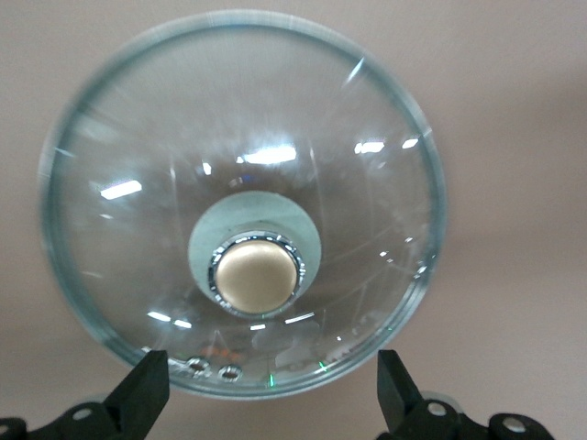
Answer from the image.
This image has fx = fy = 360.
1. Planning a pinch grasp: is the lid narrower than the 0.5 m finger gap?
Yes.
